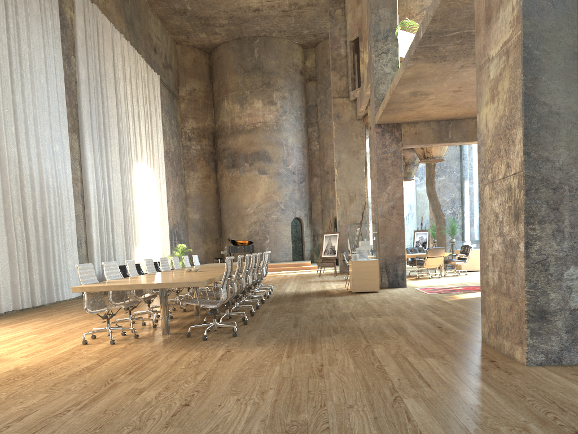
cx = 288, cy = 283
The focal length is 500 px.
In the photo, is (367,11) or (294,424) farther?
(367,11)

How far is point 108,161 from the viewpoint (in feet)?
50.5

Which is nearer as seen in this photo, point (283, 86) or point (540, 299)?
point (540, 299)

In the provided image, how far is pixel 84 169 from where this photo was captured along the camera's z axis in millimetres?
13964

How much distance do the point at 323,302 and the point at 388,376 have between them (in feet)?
18.4

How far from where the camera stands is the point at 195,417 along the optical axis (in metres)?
3.32

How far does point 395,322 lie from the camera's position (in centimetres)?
683

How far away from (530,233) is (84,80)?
1372 cm

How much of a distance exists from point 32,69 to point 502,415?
485 inches

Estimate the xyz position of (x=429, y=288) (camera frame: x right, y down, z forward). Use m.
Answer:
(3.19, 0.10, 11.22)

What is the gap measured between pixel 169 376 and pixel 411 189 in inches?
919

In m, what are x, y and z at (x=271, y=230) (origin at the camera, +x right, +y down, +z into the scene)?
(-0.88, -2.72, 25.31)

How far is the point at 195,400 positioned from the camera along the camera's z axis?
12.1 feet

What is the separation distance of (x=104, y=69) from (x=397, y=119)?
9.76 m

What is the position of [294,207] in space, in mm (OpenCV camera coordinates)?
(307, -3988, 25707)

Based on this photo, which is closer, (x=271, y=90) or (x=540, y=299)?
(x=540, y=299)

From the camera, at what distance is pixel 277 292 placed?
40.2 ft

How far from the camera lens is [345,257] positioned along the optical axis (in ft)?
48.2

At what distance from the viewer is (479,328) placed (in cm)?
608

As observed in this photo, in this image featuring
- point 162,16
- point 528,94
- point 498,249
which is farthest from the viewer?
point 162,16

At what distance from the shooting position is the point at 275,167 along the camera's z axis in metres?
25.1

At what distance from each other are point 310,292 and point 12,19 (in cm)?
881

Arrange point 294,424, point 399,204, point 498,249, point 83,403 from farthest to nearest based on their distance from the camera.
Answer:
point 399,204, point 498,249, point 83,403, point 294,424
